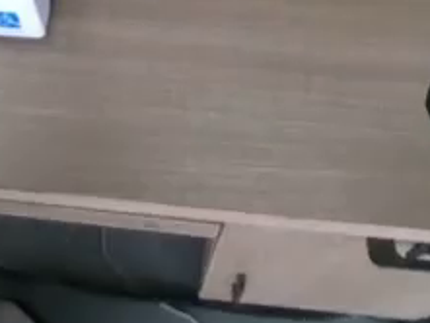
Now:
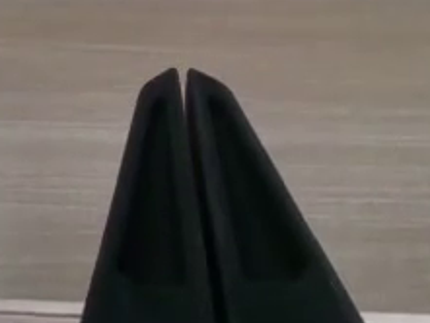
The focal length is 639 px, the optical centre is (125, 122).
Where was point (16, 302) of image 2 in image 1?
[181, 210]
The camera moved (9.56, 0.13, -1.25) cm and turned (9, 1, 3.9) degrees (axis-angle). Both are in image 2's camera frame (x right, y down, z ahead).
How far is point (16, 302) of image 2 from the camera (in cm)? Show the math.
Match in image 1: (181, 210)
Lens distortion: small
Without the rotation = (181, 210) rotated by (-9, -1, -3.9) degrees = (181, 311)
Disparity in x = 181 - 16 = 165 px
Pixels from centre = 181 - 125 = 56 px
Depth = (focal length · move right - pixels from centre · move ahead) / disparity = (639 · 9.56 - 56 · (-1.25)) / 165 = (6108.84 - (-70)) / 165 = 6178.84 / 165 = 37.4 cm
